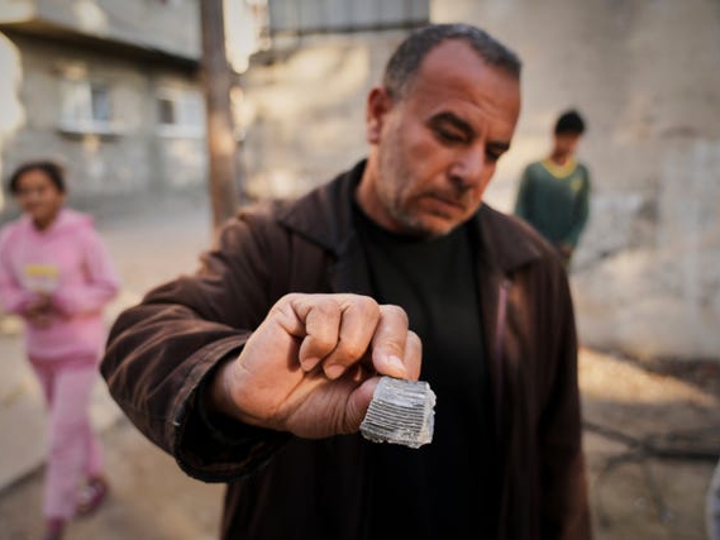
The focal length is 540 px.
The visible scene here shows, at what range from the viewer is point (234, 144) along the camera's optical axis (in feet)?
13.3

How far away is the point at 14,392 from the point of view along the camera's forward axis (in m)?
4.53

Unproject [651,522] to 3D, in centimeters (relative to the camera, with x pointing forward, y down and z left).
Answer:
(295, 139, -159)

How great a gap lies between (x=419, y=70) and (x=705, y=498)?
123 inches

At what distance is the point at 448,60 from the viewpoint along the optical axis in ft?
4.89

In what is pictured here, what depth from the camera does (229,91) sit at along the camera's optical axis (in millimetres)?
3963

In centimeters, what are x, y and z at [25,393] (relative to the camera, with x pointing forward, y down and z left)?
(453, 105, 283)

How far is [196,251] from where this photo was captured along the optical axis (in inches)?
382

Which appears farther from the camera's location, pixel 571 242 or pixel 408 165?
pixel 571 242

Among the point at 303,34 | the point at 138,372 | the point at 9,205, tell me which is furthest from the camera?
the point at 9,205

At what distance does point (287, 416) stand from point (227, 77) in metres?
3.55

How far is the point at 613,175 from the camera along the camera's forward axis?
4.81 metres

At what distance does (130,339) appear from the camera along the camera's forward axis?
1215 millimetres

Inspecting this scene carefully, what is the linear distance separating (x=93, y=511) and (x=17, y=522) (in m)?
0.39

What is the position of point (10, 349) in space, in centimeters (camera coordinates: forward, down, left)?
(536, 80, 351)

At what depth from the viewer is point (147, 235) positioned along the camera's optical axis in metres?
11.2

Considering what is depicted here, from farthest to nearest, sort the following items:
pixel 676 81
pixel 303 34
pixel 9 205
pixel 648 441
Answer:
pixel 9 205 → pixel 303 34 → pixel 676 81 → pixel 648 441

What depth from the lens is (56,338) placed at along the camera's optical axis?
292 centimetres

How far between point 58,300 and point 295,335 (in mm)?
2556

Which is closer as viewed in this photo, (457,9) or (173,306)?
(173,306)

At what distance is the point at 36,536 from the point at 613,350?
4.71 meters

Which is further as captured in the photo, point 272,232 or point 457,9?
point 457,9

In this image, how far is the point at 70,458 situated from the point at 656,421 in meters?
3.92
